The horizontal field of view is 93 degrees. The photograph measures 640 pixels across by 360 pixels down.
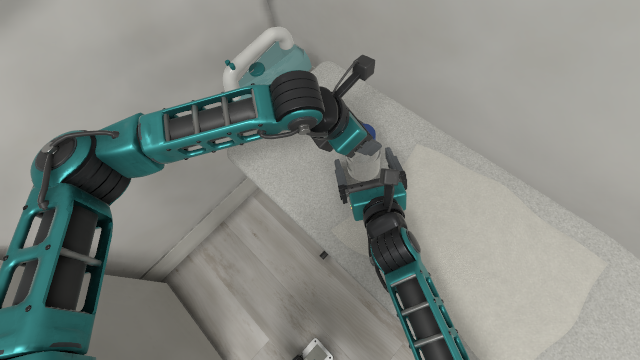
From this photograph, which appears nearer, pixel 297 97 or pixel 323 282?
pixel 297 97

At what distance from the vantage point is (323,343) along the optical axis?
1.34m

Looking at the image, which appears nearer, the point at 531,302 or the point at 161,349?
the point at 531,302

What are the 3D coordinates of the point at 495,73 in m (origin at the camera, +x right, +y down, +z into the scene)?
(0.336, -0.204, 0.585)

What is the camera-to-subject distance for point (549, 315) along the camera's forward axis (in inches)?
20.59

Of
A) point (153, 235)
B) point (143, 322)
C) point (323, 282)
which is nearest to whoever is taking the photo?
point (143, 322)

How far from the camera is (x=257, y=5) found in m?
0.99

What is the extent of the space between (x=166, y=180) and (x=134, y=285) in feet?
1.59

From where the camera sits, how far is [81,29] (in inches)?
27.42

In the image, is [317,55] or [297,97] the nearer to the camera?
[297,97]

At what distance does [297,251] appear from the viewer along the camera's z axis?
59.67 inches

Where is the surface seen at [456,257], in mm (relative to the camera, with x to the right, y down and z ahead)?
(259, 147, 581)

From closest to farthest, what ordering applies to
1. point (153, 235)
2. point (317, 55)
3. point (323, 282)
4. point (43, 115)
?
point (43, 115), point (317, 55), point (153, 235), point (323, 282)

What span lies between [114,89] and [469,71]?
0.89 metres

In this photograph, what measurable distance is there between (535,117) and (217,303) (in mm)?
1455

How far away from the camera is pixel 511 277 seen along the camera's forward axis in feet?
1.82

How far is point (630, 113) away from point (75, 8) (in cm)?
106.2

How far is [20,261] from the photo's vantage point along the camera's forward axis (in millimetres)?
308

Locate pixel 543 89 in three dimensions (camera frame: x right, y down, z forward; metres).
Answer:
(0.394, -0.159, 0.538)

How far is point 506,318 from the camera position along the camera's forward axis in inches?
20.89

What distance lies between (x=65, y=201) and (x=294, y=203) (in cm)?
40.4

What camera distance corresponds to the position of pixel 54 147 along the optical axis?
1.178 feet

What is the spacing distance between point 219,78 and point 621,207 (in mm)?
1124
